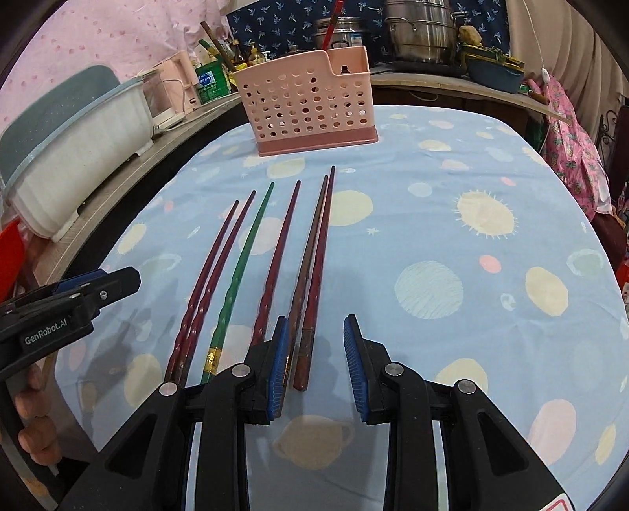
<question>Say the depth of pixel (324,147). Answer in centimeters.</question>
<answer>32.1 cm.</answer>
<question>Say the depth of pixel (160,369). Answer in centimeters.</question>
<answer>15.3 cm.</answer>
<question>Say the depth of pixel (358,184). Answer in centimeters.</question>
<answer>24.3 cm.</answer>
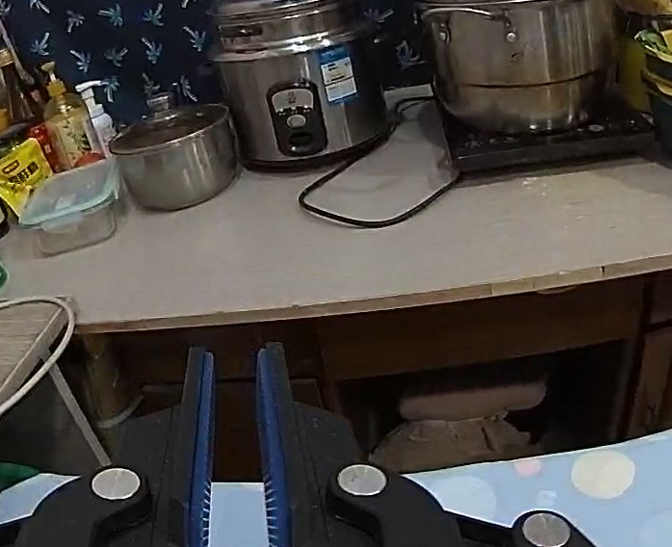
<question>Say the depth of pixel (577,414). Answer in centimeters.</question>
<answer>102.7 cm.</answer>
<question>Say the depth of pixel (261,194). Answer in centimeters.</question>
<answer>83.0 cm.</answer>
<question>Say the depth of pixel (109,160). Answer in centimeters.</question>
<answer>87.7 cm.</answer>
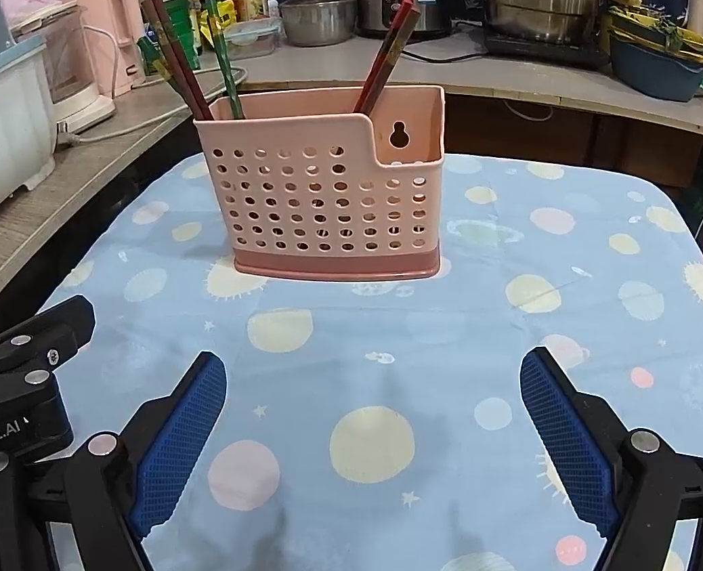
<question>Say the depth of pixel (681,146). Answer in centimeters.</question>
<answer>63.7 cm.</answer>
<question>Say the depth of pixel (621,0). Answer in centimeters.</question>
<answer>64.3 cm.</answer>
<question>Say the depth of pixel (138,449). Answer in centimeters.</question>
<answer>7.5 cm.</answer>
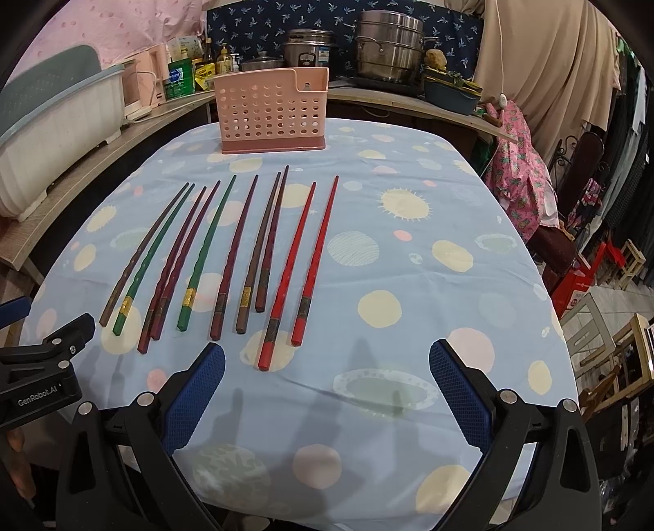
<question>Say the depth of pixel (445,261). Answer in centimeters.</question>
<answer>23.6 cm.</answer>
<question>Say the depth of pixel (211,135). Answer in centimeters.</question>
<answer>46.1 cm.</answer>
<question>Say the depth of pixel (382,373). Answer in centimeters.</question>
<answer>16.4 cm.</answer>
